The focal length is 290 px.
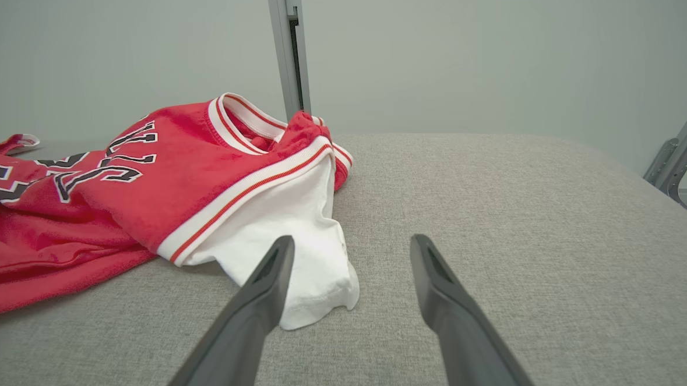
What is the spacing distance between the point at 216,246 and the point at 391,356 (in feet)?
0.406

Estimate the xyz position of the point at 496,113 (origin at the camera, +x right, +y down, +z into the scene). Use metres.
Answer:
(0.375, -0.196, 0.703)

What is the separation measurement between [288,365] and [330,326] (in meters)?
0.029

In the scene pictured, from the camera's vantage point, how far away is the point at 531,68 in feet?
2.094

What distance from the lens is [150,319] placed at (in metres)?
0.164

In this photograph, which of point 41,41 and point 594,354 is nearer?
point 594,354

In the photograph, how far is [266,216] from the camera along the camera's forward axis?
0.196 m

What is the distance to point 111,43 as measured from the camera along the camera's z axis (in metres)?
0.642

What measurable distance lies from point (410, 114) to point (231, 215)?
24.26 inches

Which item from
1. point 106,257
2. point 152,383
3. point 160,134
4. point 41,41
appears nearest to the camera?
point 152,383

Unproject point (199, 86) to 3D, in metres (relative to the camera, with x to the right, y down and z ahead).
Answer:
(-0.351, -0.259, 0.695)

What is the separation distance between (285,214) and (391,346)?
0.105 meters

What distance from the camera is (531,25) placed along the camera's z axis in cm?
58.9

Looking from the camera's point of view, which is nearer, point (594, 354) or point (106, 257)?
point (594, 354)

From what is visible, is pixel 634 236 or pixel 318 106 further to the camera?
pixel 318 106

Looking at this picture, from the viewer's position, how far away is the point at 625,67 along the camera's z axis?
62.5cm

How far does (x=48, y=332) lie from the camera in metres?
0.157

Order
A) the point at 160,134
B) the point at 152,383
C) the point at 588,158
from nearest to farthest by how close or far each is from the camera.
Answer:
the point at 152,383 → the point at 160,134 → the point at 588,158

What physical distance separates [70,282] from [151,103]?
2.274 ft

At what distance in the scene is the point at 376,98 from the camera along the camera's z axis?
697 millimetres

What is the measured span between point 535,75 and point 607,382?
2.294 feet

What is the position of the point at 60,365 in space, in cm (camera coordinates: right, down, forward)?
(-15.0, 9.1, 14.4)

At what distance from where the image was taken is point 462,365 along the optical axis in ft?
0.203
